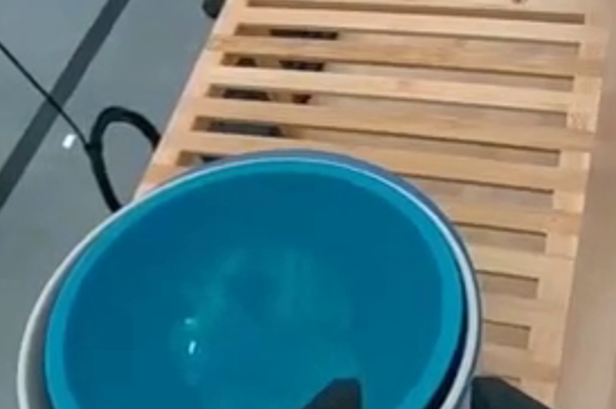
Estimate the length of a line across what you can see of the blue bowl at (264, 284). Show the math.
True size ≈ 15.2 cm
Edges: (46, 368), (459, 276)
Size in pixels = √((459 - 46)² + (368 - 276)²) = 423 px
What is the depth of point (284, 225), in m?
0.314
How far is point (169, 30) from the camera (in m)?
1.973
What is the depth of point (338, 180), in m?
0.305
